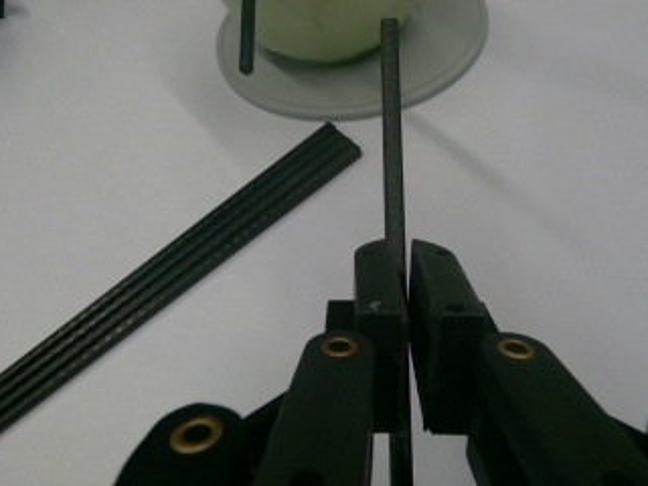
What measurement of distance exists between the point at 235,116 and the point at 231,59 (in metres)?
0.044

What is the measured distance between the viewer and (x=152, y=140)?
239 mm

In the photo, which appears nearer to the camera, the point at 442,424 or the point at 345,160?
the point at 442,424

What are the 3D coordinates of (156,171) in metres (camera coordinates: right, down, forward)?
(-0.083, -0.036, 0.227)

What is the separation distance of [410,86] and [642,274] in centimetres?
13.7

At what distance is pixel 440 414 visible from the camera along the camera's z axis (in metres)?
0.074

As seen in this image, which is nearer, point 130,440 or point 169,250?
point 130,440

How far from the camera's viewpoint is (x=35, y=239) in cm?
21.6

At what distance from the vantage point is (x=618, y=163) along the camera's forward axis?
7.31 inches

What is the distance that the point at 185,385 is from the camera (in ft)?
0.548

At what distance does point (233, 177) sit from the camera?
21.7 centimetres

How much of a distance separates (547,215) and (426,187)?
53 millimetres

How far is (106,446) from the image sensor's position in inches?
6.33

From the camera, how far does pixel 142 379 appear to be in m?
0.171

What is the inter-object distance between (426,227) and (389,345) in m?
0.117

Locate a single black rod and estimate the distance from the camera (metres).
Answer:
[393,142], 0.120 metres

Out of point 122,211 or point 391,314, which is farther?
point 122,211

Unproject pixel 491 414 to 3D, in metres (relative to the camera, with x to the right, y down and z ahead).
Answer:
(0.025, 0.025, 0.064)
